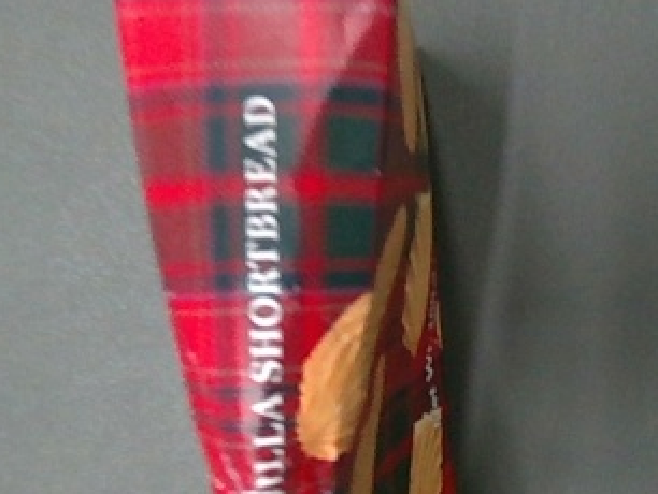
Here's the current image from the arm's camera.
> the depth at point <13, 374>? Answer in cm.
24.3
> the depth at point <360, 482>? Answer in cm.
13.2
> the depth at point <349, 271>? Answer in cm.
12.1
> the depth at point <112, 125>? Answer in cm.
23.6
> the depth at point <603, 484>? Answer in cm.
23.0
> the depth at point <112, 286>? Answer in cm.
23.9
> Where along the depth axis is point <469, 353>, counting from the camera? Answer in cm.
23.1
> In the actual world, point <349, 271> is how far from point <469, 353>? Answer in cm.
11.9
